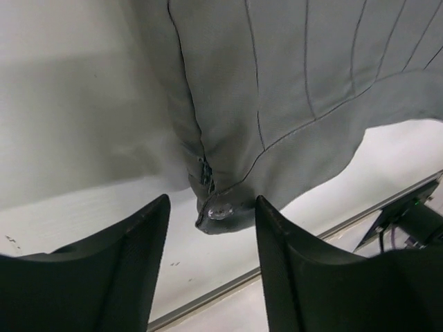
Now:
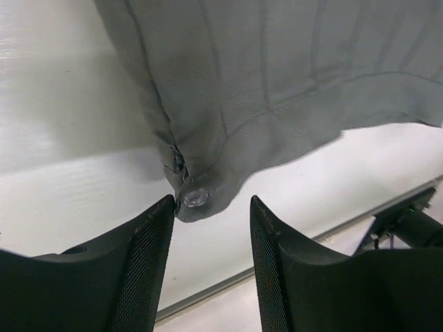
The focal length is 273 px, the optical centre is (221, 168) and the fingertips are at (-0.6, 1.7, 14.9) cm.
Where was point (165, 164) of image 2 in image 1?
[191, 174]
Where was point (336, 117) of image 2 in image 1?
[365, 118]
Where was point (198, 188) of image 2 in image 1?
[224, 203]
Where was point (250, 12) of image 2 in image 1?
[294, 9]
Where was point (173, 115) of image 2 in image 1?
[207, 125]
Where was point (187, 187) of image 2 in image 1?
[213, 201]
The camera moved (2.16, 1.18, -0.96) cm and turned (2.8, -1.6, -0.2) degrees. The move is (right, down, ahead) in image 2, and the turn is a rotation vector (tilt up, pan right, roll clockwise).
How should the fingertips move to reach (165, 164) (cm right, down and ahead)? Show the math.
In image 1: (191, 174)
Lens distortion: small
With the camera's turn undone = (191, 174) rotated by (-2.8, 1.6, 0.2) degrees = (199, 187)
Parallax in x = 199 - 165 = 34 px
Pixels from centre = 199 - 221 = -22 px
Depth = (focal length * move right - pixels from centre * move ahead) / parallax = (273 * 2.16 - (-22) * (-0.96)) / 34 = (589.68 - 21.12) / 34 = 568.56 / 34 = 16.7 cm
Right of the camera = (x - centre x) * depth / focal length = (165 - 221) * 16.7 / 273 = -3.4 cm
Down from the camera = (y - centre y) * depth / focal length = (164 - 168) * 16.7 / 273 = -0.2 cm
From the fingertips = (right, down, depth) - fingertips = (-3.4, -0.2, 16.7) - (-0.6, 1.7, 14.9) = (-2.8, -1.9, 1.8) cm
Would the fingertips close on that exact spot? no
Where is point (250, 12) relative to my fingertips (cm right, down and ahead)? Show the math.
In image 1: (294, 9)
Lens distortion: small
With the camera's turn undone = (294, 9) rotated by (-2.8, 1.6, 0.2) degrees = (301, 26)
Parallax in x = 301 - 250 = 51 px
Pixels from centre = 301 - 221 = 80 px
Depth = (focal length * move right - pixels from centre * move ahead) / parallax = (273 * 2.16 - 80 * (-0.96)) / 51 = (589.68 - (-76.8)) / 51 = 666.48 / 51 = 13.1 cm
Right of the camera = (x - centre x) * depth / focal length = (250 - 221) * 13.1 / 273 = 1.4 cm
Down from the camera = (y - centre y) * depth / focal length = (12 - 168) * 13.1 / 273 = -7.5 cm
From the fingertips = (right, down, depth) - fingertips = (1.4, -7.5, 13.1) - (-0.6, 1.7, 14.9) = (2.0, -9.2, -1.8) cm
Would the fingertips close on that exact spot? no
